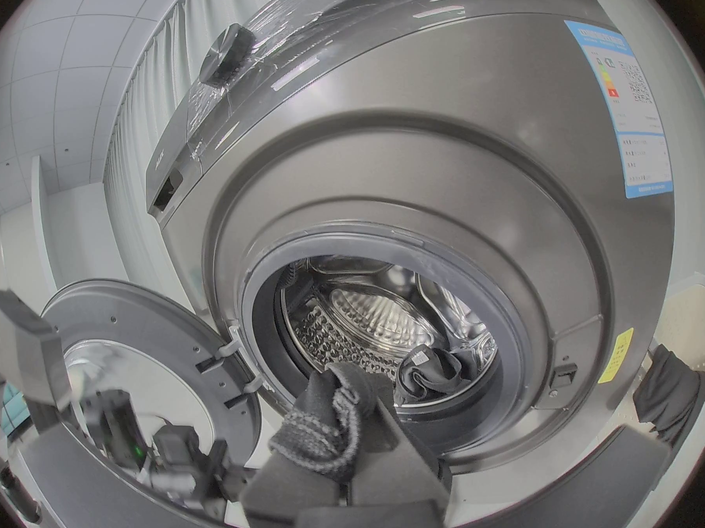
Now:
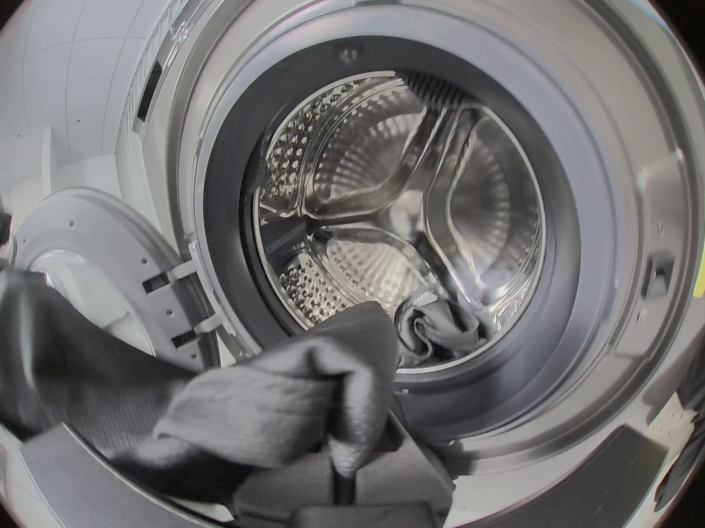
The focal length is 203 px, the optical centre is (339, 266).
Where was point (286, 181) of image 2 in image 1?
hidden
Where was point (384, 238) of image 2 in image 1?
[382, 293]
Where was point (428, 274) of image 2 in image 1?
[420, 318]
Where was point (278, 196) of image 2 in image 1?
hidden
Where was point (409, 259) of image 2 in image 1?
[404, 307]
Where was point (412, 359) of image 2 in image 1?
[413, 399]
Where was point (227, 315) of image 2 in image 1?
[267, 377]
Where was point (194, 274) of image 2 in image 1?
[236, 351]
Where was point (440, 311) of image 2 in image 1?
[431, 367]
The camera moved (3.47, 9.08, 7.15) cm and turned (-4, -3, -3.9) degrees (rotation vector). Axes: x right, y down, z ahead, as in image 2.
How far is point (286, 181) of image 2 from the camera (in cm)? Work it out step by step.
In image 1: hidden, so can't triangulate
Depth by eye ≈ 42.2 cm
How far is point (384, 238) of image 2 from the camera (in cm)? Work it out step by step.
In image 1: (382, 293)
Lens distortion: small
With the camera's turn undone = (382, 293) rotated by (4, 3, 3.9) degrees = (391, 282)
Shift in y = 282 − 238 = 44 px
Pixels from centre = 282 − 266 = 16 px
Depth = (focal length × move down − pixels from centre × move ahead) / shift = (203 × 9.08 − 16 × 7.15) / 44 = (1843.24 − 114.4) / 44 = 1728.84 / 44 = 39.3 cm
